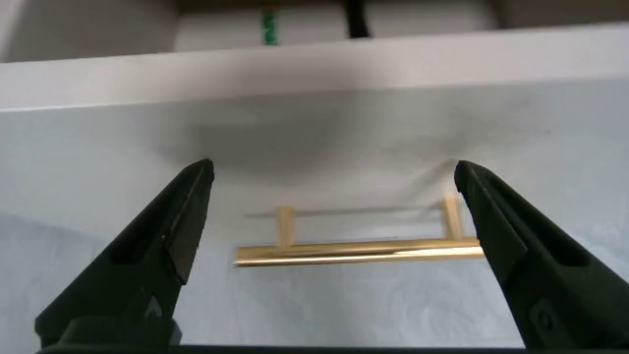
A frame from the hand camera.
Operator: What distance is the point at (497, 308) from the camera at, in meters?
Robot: Looks like 0.223 meters.
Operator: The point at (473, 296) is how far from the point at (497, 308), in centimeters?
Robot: Roughly 1.8 centimeters.
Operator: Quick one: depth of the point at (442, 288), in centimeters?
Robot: Roughly 23.1 centimeters from the viewpoint.
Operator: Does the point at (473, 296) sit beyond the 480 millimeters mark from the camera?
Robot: no
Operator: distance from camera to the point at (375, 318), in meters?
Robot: Its depth is about 0.226 meters.
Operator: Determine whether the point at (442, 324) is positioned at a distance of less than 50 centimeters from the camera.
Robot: yes
